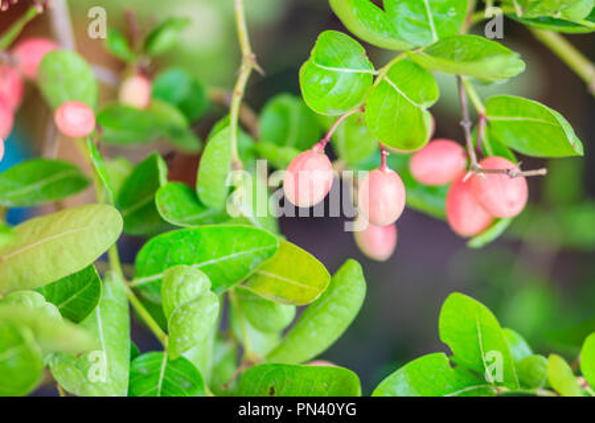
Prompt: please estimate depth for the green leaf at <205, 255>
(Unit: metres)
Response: Around 0.303 metres.

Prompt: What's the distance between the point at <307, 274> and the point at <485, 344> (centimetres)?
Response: approx 6.3 centimetres

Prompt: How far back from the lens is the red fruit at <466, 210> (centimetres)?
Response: Maybe 32.5 centimetres.

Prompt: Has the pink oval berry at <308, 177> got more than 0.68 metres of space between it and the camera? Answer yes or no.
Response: No.

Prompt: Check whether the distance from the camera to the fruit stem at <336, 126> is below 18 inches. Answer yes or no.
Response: Yes.

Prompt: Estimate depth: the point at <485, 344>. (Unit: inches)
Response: Estimated at 12.0 inches.

